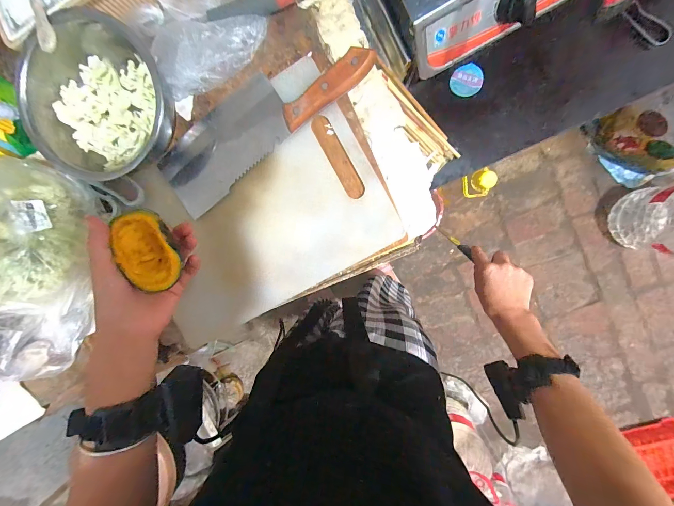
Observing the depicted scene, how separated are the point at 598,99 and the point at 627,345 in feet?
3.807

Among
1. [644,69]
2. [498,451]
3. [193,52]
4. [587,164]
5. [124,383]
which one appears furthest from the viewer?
[498,451]

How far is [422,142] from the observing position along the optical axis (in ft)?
1.610

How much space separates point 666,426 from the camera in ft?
3.681

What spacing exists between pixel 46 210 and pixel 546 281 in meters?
1.419

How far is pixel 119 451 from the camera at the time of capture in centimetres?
26.2

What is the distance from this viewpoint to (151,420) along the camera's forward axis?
11.17 inches

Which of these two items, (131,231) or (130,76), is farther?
(130,76)

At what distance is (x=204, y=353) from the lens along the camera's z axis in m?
0.910

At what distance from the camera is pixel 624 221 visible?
1.042 m

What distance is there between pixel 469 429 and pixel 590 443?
37.09 inches

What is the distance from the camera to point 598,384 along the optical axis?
3.609 ft

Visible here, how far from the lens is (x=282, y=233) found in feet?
1.283

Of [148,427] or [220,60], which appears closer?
[148,427]

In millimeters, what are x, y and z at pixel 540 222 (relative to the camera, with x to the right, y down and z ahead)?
(783, -118, 1128)

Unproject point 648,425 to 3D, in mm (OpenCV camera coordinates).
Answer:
(1217, 673, 1141)

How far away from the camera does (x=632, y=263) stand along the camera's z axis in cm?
111.5

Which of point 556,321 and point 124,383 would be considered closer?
point 124,383

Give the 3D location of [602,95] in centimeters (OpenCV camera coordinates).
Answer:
(41.7, -24.8, 46.0)

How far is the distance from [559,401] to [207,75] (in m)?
0.555

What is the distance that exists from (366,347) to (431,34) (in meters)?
0.437

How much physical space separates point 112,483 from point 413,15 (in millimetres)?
610

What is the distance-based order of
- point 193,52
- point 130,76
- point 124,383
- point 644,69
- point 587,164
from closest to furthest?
point 124,383, point 193,52, point 130,76, point 644,69, point 587,164
